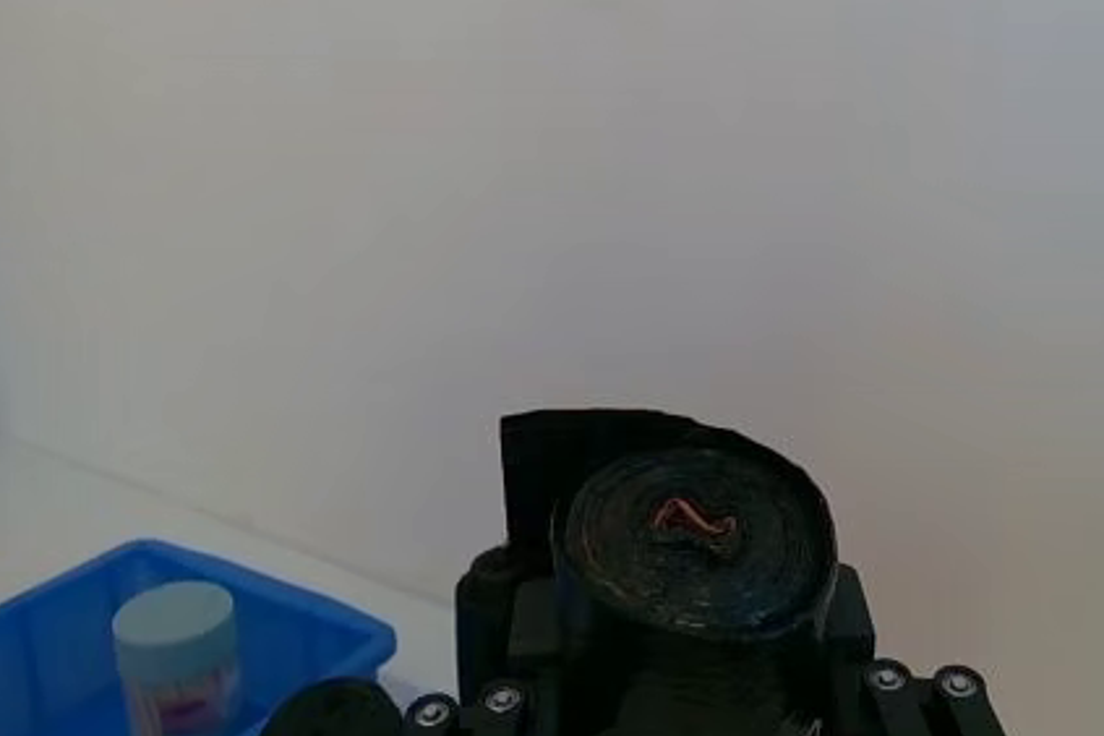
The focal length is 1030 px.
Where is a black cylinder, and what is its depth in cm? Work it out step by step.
Position in the image: (695, 552)
Opposite edges: (566, 638), (822, 623)
Size in the image = √((822 - 566)² + (638 - 623)²) = 256 px
Physical size ≈ 3.4 cm
Depth = focal length × physical size / size in the image = 1030 × 3.4 / 256 = 13.7 cm
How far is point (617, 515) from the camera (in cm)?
14.6
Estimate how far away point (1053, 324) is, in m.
0.41
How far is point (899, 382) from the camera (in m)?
0.44
